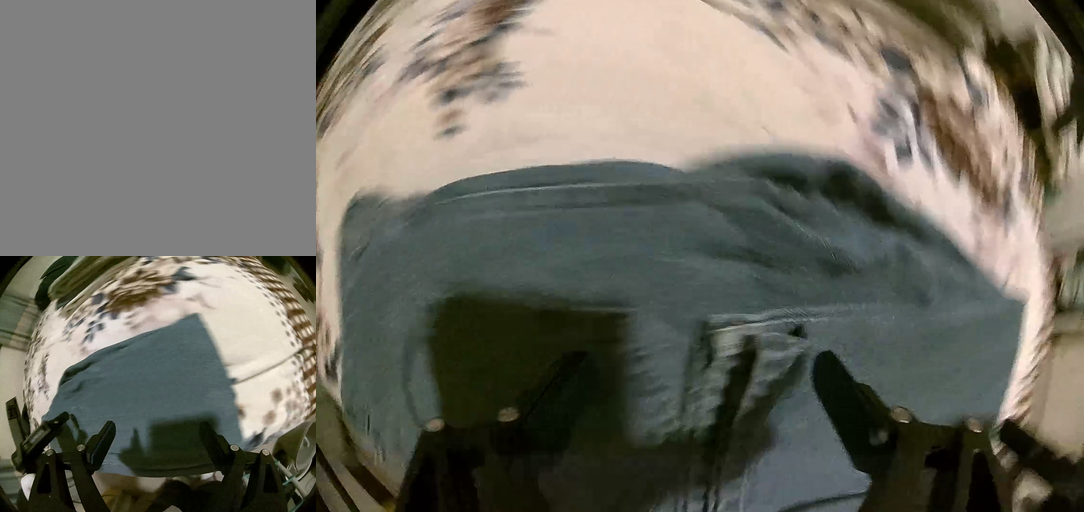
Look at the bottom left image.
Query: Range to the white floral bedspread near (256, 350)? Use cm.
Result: 16 cm.
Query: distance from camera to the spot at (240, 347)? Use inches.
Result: 7 in.
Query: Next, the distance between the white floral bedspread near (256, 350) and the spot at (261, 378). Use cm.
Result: 5 cm.
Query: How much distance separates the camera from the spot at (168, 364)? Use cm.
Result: 19 cm.
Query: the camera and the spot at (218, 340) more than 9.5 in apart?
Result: Nope.
